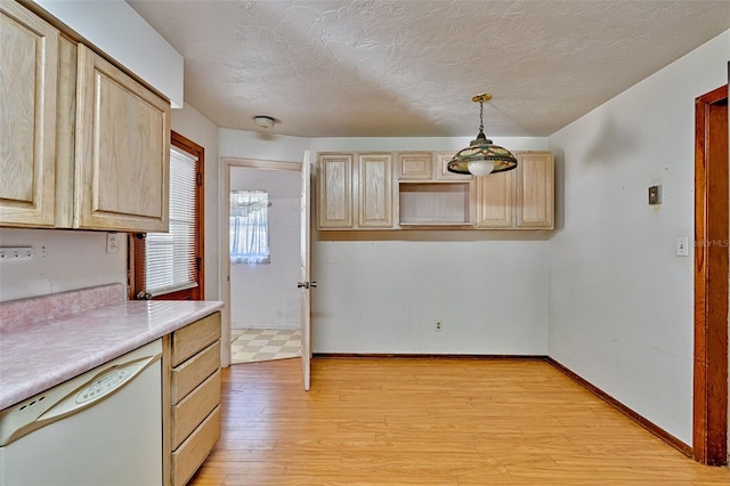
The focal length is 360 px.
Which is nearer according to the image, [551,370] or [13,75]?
[13,75]

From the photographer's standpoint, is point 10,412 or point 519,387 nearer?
point 10,412

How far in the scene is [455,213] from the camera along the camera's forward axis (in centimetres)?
390

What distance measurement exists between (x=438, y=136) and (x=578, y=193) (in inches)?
56.7

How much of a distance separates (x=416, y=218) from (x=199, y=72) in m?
2.39

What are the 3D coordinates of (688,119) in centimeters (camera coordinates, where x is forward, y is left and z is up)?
(215, -191, 73)

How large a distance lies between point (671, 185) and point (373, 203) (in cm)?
225

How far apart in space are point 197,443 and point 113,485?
600mm

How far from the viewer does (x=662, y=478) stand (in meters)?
1.96

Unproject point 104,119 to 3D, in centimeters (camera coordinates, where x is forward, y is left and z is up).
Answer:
(159, 114, 54)

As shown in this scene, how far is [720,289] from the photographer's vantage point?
2.02 metres

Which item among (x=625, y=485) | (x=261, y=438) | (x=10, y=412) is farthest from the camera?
(x=261, y=438)

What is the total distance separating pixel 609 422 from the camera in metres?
2.54

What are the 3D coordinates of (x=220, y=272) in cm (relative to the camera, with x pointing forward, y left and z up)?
(354, 140, -28)

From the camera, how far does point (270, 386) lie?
10.3ft

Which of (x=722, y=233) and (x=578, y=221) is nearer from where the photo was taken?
(x=722, y=233)

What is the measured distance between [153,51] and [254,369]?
281cm

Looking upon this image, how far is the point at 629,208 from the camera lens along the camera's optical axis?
103 inches

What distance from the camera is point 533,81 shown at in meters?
2.49

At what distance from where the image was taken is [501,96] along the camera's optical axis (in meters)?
2.77

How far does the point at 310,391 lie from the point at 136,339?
192 centimetres

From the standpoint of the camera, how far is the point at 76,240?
6.16 ft

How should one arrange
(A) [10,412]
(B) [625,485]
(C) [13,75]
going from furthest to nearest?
(B) [625,485] → (C) [13,75] → (A) [10,412]
